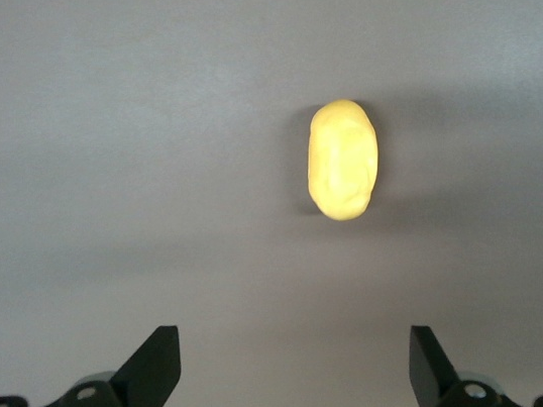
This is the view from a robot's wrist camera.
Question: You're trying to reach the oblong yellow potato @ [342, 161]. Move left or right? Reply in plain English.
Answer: Relative to the gripper, the oblong yellow potato @ [342, 161] is on the right.

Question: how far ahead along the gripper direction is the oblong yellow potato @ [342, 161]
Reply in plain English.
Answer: The fingertips would draw level with the oblong yellow potato @ [342, 161] after a forward move of 10.4 cm.

